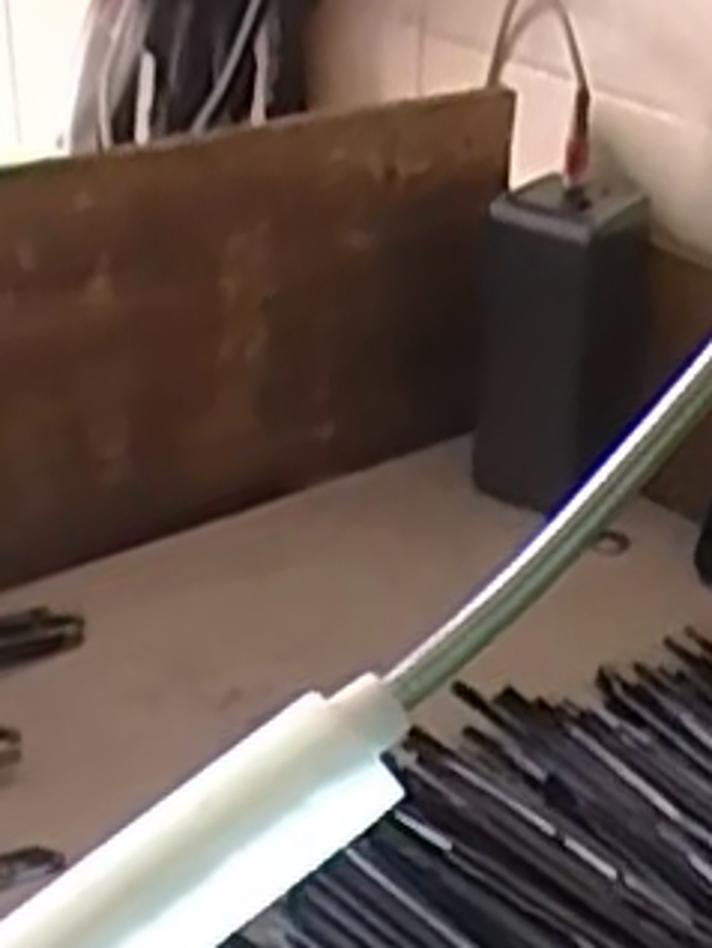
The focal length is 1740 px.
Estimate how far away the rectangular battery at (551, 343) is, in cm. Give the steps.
Edge pixels: (558, 173), (540, 514)
True size ~ 14.4 cm
Size in the image = sqrt((558 - 540)**2 + (514 - 173)**2) = 341 px
Depth = focal length * true size / size in the image = 1740 * 14.4 / 341 = 73.5 cm
